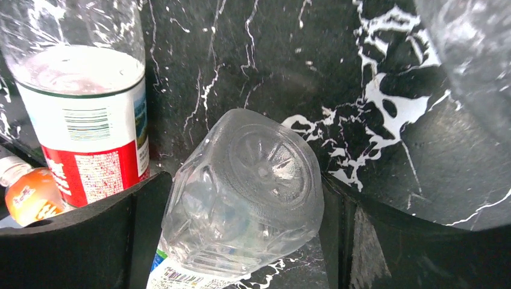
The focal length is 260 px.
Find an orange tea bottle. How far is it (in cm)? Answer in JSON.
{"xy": [34, 201], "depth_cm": 23.8}
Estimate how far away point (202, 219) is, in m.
0.118
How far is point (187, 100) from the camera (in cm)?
17.1
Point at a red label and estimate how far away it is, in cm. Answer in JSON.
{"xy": [93, 174], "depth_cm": 15.7}
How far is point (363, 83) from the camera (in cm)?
12.0
